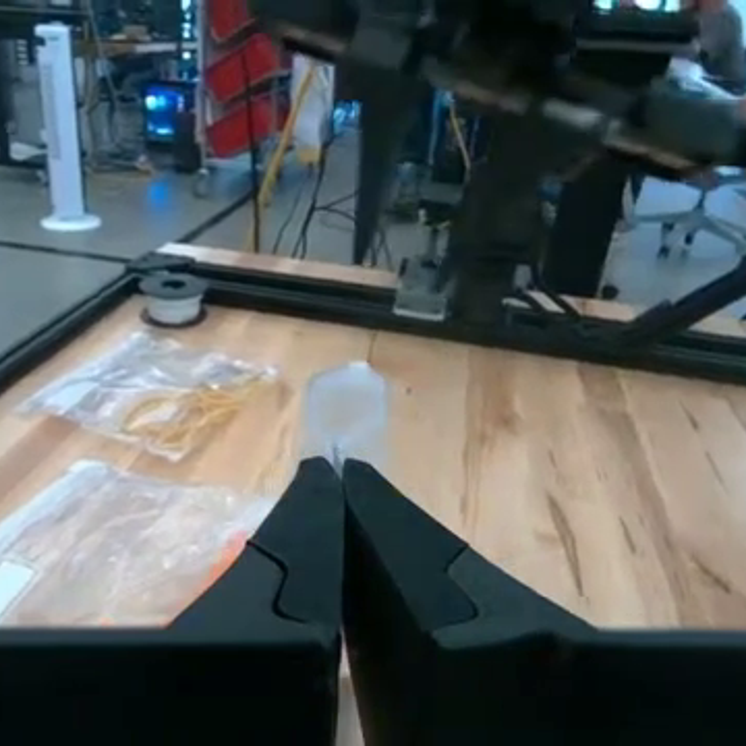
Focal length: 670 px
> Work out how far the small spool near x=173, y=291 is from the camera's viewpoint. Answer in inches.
26.6 inches
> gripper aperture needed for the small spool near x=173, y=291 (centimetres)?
5.1 centimetres
